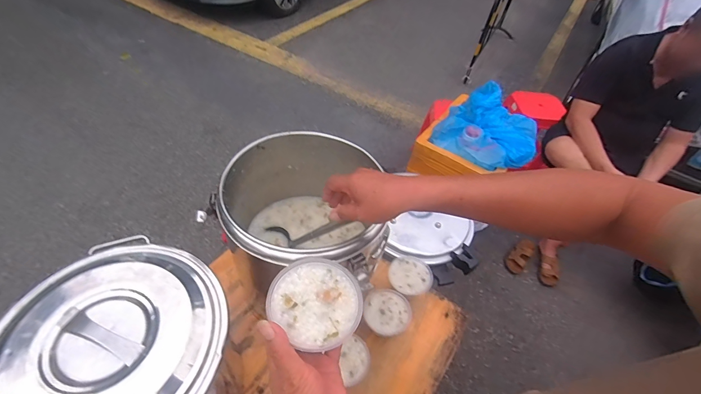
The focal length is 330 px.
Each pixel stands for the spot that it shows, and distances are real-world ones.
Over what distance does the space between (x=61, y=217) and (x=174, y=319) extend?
1.934 meters

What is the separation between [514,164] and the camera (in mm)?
1125

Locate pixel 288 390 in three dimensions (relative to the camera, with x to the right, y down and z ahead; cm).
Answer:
(-6.2, 19.4, 33.1)

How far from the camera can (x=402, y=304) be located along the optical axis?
79.8 cm

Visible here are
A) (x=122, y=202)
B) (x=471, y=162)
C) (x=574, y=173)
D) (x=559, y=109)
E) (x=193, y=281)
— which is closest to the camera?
(x=574, y=173)

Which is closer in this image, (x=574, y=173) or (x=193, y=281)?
(x=574, y=173)

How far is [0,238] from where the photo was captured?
169.4 cm

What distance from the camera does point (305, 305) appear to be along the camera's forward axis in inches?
15.18

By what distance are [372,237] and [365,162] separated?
0.664 ft

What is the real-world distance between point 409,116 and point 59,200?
8.226ft

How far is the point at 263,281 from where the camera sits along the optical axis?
737 mm

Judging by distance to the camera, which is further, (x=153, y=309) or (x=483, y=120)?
(x=483, y=120)

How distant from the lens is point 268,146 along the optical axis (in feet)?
2.378

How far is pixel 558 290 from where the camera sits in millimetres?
1856

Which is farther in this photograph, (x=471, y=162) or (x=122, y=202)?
(x=122, y=202)

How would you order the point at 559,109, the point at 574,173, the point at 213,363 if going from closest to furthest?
the point at 574,173, the point at 213,363, the point at 559,109

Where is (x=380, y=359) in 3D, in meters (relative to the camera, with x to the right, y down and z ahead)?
(0.070, 0.377, 0.774)

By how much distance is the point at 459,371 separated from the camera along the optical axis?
4.937ft

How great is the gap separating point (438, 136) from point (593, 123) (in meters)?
0.886

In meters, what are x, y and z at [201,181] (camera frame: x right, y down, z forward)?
(-0.955, -0.101, 2.101)

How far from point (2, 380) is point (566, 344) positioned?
202.0cm

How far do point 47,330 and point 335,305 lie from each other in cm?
39.9

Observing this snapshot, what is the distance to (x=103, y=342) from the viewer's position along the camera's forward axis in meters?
0.429
